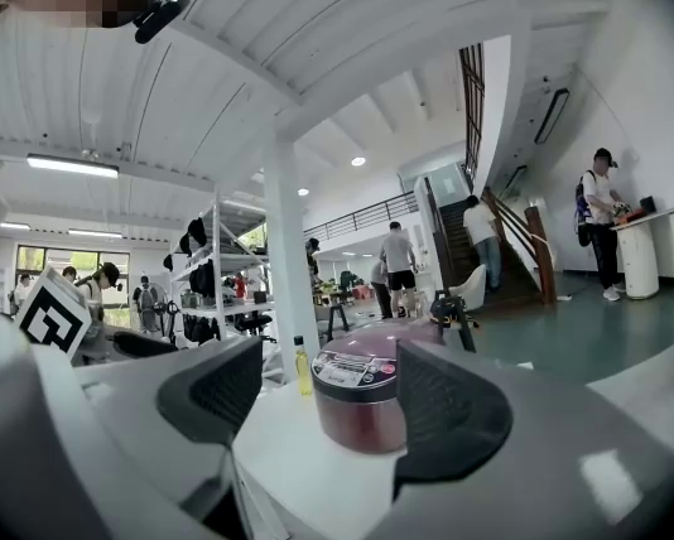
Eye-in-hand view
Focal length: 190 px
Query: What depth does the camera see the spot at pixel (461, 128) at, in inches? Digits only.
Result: 185.7
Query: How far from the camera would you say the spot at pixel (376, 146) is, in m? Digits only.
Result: 6.290
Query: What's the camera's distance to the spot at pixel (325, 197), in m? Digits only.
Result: 7.608
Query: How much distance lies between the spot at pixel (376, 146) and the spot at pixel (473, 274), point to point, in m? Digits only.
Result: 6.906
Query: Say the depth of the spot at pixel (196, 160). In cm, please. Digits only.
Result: 184.8
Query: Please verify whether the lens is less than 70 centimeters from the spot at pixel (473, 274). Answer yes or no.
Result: no
